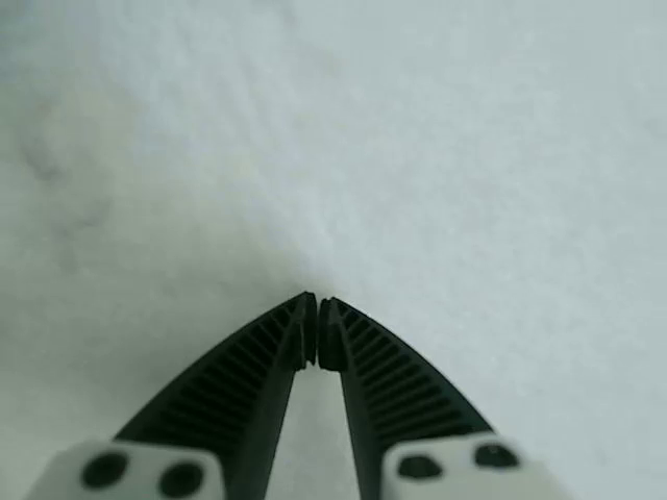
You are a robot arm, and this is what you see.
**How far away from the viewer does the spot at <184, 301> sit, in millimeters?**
Approximately 127 millimeters.

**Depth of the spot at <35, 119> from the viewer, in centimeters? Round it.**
Depth: 12 centimeters.

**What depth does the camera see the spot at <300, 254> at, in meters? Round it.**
About 0.12 meters.

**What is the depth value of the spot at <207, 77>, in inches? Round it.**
Close to 4 inches.

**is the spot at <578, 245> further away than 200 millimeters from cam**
no

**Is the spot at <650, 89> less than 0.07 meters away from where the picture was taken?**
no

